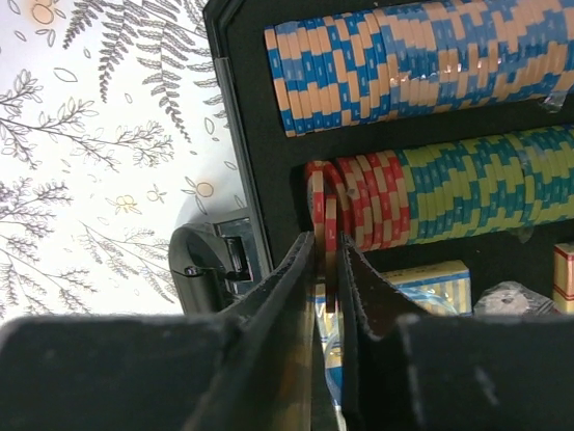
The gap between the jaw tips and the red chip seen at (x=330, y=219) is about 0.018 m.
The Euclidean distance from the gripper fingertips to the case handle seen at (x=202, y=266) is 0.078 m.
